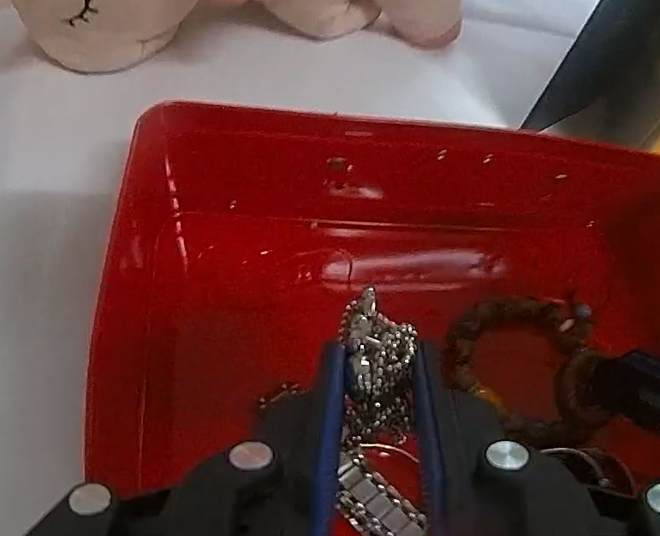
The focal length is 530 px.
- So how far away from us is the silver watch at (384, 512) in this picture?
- Roughly 16.1 centimetres
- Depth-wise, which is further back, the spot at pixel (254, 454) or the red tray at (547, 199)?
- The red tray at (547, 199)
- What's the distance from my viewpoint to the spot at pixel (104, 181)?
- Roughly 22.3 centimetres
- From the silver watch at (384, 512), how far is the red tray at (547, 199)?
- Roughly 15.6 centimetres
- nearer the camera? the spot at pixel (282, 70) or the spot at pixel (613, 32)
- The spot at pixel (613, 32)
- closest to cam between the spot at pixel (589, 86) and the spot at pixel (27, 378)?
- The spot at pixel (27, 378)
